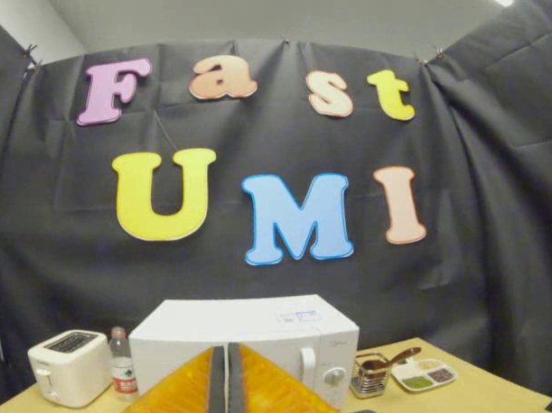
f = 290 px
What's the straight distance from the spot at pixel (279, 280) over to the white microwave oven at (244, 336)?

roughly 42.7 cm

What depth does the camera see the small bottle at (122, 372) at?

Estimated at 50.6 cm.

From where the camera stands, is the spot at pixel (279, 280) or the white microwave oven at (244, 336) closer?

the white microwave oven at (244, 336)

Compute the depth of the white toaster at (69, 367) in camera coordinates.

Looks like 41.6 cm.

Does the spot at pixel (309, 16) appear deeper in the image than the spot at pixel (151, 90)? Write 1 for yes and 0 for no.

1

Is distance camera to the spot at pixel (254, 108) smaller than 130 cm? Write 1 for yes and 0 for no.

1

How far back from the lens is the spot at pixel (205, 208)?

Roughly 89.3 cm.

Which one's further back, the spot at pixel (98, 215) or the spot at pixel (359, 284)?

The spot at pixel (359, 284) is further.

